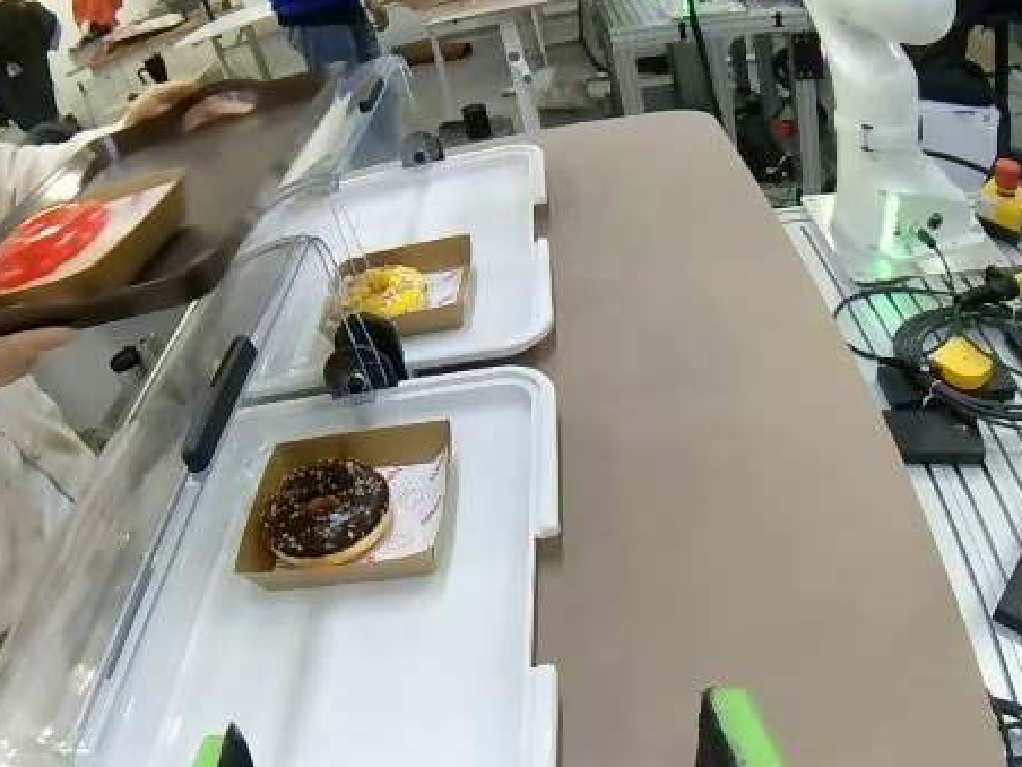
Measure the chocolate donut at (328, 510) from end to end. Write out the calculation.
Actual size ~ 9.2 cm
Edge pixels: (263, 513), (390, 513)
Size in pixels = 390 - 263 = 127 px
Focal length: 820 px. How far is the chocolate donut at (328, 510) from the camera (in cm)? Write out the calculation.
Distance = focal length * actual size / size in pixels = 820 * 9.2 / 127 = 59.4 cm
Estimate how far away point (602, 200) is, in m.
0.856
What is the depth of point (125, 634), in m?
0.333
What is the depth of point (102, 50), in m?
3.480
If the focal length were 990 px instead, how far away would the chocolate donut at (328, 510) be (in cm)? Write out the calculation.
Distance = focal length * actual size / size in pixels = 990 * 9.2 / 127 = 71.7 cm
